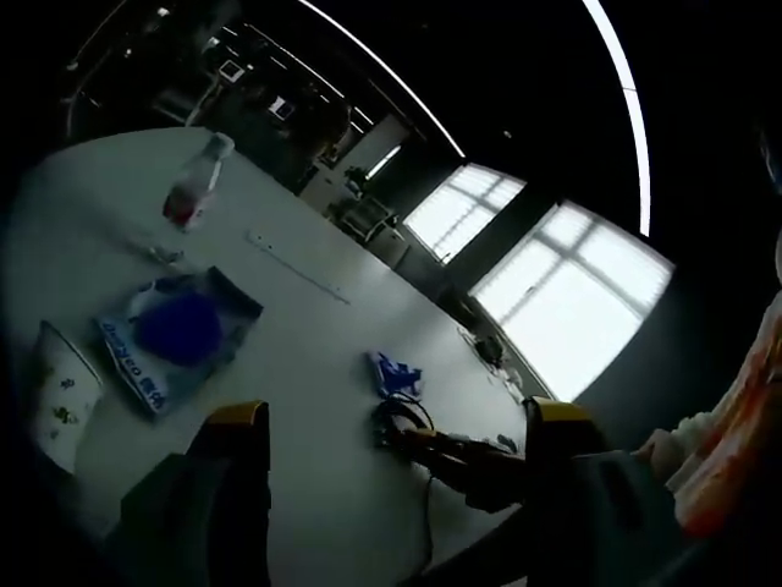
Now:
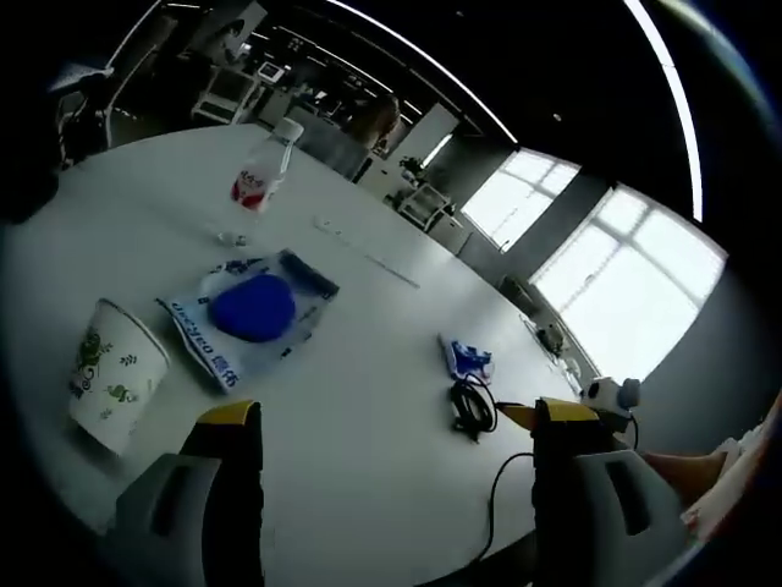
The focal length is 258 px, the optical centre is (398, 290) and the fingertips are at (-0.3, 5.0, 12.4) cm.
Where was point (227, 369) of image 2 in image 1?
[154, 391]
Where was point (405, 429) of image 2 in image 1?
[329, 449]
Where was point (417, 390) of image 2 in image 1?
[343, 409]
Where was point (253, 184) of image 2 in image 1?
[182, 201]
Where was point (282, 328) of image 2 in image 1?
[207, 349]
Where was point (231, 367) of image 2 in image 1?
[158, 389]
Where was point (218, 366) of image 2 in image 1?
[145, 388]
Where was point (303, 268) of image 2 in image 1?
[229, 287]
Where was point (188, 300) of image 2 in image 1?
[118, 320]
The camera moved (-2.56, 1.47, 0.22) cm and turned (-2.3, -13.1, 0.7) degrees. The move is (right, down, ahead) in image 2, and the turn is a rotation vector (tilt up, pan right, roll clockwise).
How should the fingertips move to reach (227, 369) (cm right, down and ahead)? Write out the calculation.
In image 1: (154, 391)
Lens distortion: too large to triangulate
Depth by eye ≈ 17.0 cm
Right of the camera ≈ -14.0 cm
Down from the camera ≈ 6.5 cm
Offset = (right, down, depth) - fingertips = (-14.0, 6.5, 17.0) - (-0.3, 5.0, 12.4) = (-13.7, 1.5, 4.6) cm
Between the fingers? no
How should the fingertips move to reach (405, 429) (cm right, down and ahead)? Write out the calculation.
In image 1: (329, 449)
Lens distortion: too large to triangulate
Depth by eye ≈ 26.7 cm
Right of the camera ≈ 0.8 cm
Down from the camera ≈ 16.2 cm
Offset = (right, down, depth) - fingertips = (0.8, 16.2, 26.7) - (-0.3, 5.0, 12.4) = (1.1, 11.2, 14.3) cm
Between the fingers? no
